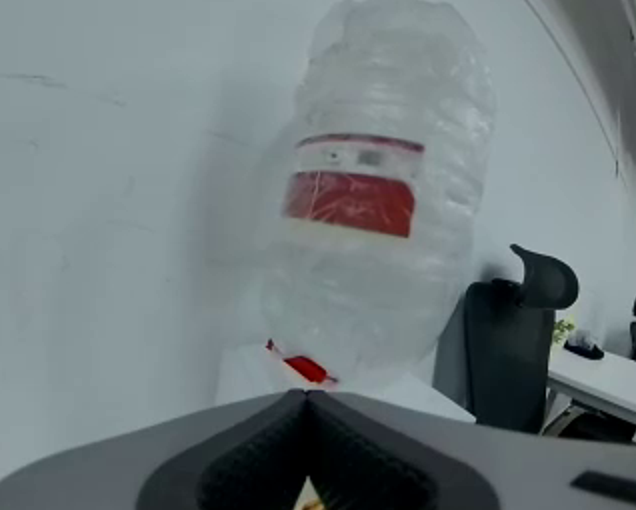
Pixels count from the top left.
The spot at pixel (359, 441) closer than the spot at pixel (319, 383)?
yes

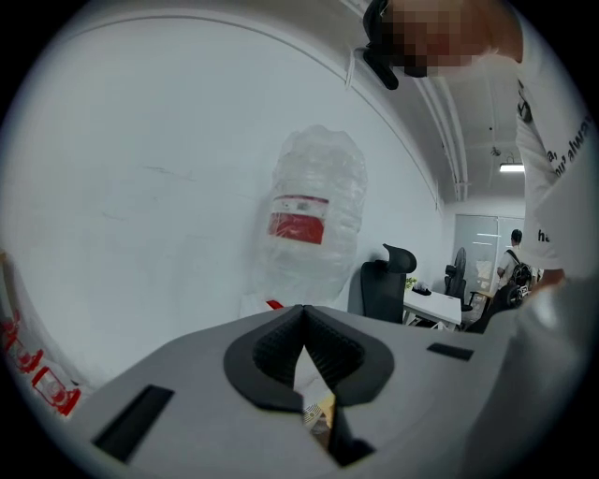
The spot at pixel (385, 222) closer than the spot at pixel (355, 299)?
no

